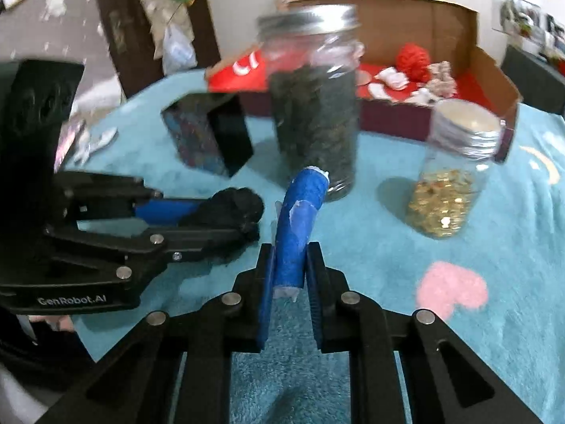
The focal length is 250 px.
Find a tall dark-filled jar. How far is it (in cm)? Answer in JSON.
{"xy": [311, 49], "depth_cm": 10.6}
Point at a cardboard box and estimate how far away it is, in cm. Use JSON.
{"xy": [446, 29], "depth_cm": 28.4}
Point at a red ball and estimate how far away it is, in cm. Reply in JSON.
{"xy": [413, 58], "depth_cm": 29.7}
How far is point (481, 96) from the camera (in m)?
0.232
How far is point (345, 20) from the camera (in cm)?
10.0
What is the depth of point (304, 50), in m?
0.107
